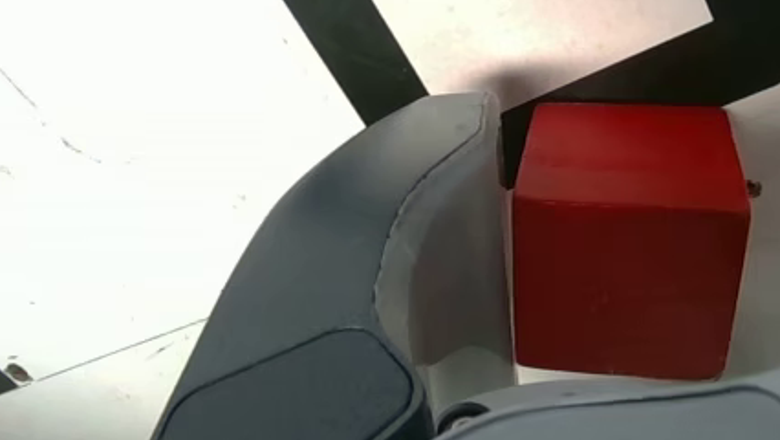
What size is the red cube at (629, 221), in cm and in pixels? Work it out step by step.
Physical size ≈ 5.3 cm
Edges: (624, 375), (634, 108)
Size in pixels = √((634 − 624)² + (375 − 108)²) = 267 px
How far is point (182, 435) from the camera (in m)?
0.067
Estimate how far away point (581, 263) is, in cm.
12.3
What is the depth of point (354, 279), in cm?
8.2
